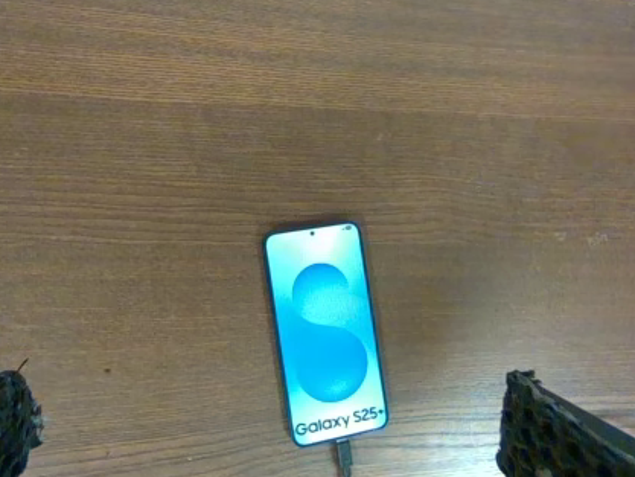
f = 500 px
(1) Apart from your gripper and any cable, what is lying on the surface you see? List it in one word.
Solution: Phone
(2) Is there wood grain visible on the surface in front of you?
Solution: Yes, the brown surface shows wood grain.
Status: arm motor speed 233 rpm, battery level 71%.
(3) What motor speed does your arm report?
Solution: 233 rpm
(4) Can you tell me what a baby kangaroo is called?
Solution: A baby kangaroo is called a joey.
(5) The surface at (463, 235) or the surface at (174, 419): which one is nearer the camera?
Solution: The surface at (174, 419).
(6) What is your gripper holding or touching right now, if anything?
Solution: My gripper isn't holding anything that I can see.
